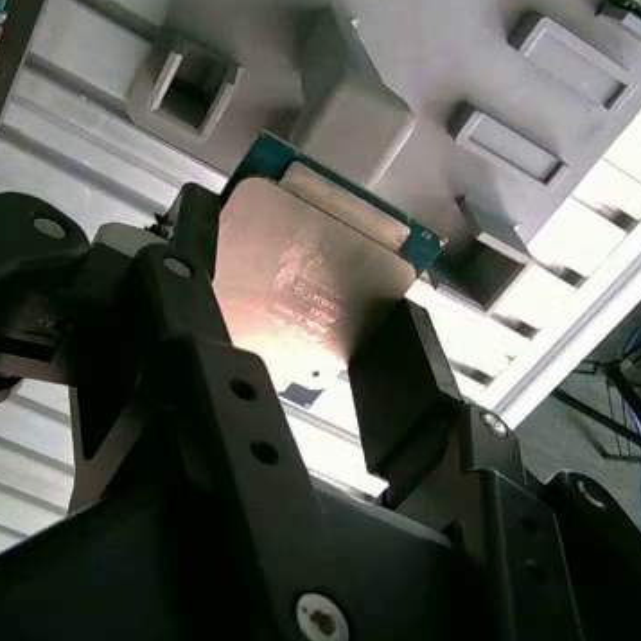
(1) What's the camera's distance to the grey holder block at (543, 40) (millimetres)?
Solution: around 313 millimetres
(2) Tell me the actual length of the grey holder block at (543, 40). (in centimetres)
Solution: around 6.0 centimetres
